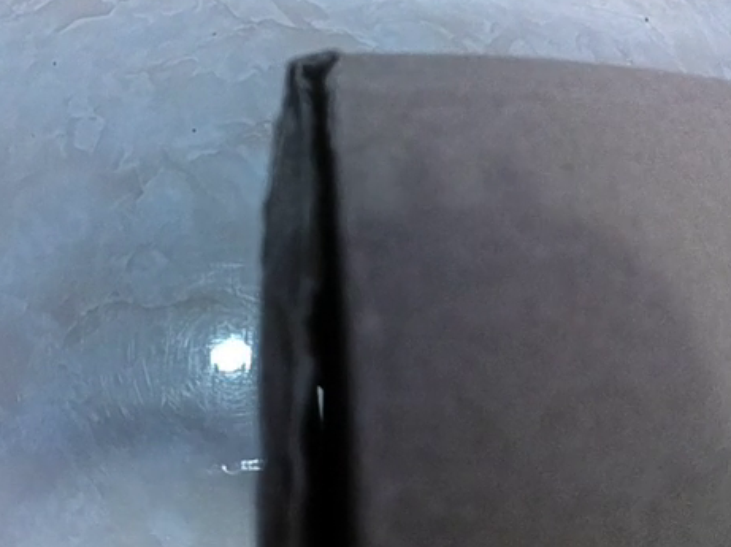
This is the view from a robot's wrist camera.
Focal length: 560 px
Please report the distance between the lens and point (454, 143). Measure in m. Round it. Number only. 0.26
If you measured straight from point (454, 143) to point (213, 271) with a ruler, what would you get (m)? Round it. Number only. 0.13
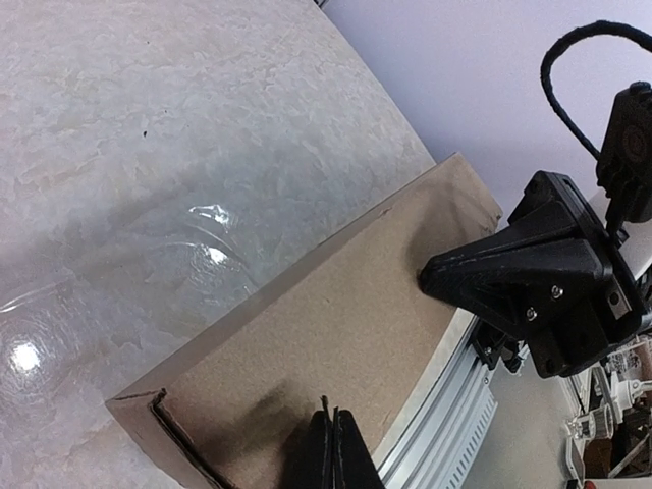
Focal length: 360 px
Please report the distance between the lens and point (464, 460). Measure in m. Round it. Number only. 0.38
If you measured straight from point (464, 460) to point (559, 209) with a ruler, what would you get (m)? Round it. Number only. 0.38
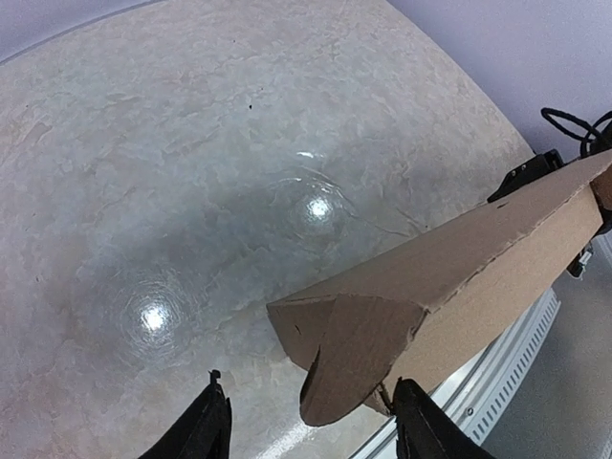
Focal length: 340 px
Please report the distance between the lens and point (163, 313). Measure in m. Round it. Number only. 0.29
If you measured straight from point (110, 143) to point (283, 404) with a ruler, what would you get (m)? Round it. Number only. 0.34
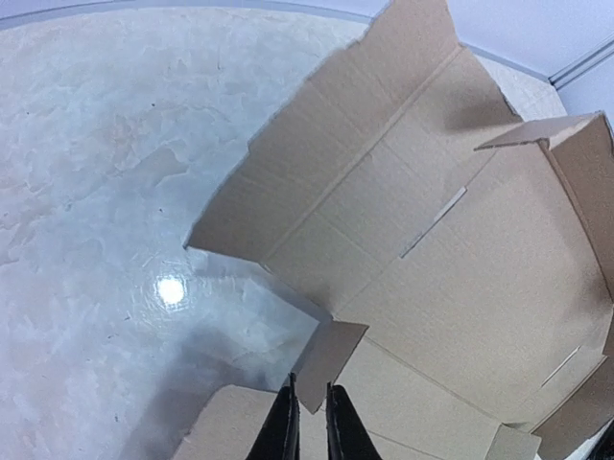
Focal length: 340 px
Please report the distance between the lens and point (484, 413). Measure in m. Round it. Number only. 0.28
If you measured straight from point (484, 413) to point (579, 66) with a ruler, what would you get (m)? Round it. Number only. 0.76
